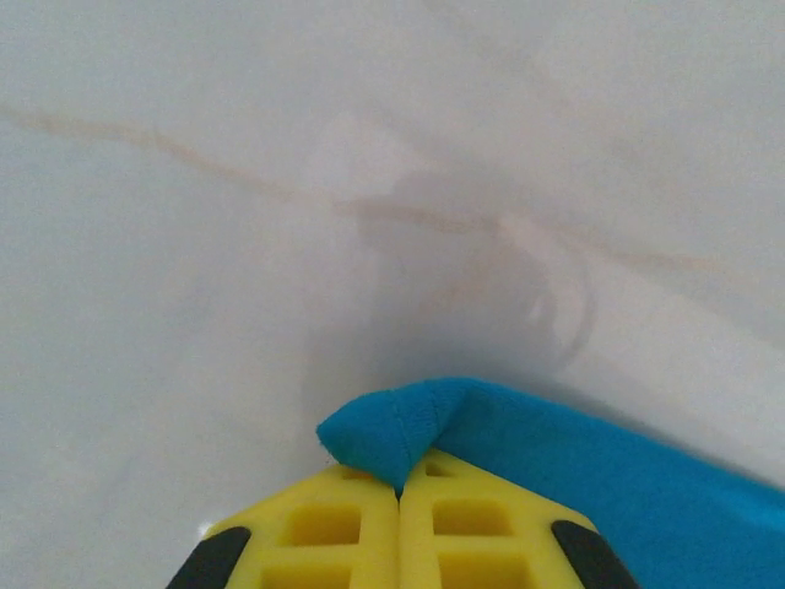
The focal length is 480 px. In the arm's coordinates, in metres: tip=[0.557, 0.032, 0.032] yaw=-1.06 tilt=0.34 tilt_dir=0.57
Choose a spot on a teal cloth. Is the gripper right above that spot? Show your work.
Teal cloth: at (688, 524)
Where the gripper would land: (402, 450)
Error right in the image ≈ 0.060 m
Error up in the image ≈ -0.014 m
Image right, in the arm's axes = (cos(yaw), sin(yaw)) = (cos(-1.06), sin(-1.06)) = (0.489, -0.872)
Image up, in the arm's axes = (-sin(yaw), cos(yaw)) = (0.872, 0.489)
Move = error right × image right + error up × image up = 0.060 × (0.489, -0.872) + (-0.014) × (0.872, 0.489) = (0.017, -0.059) m
New position = tip + move = (0.557, 0.032) + (0.017, -0.059) = (0.574, -0.027) m
Length of the move = √(0.017² + (-0.059)²) = 0.061 m
Lined up (within 0.02 m)? 0.061 ≥ 0.02, so no
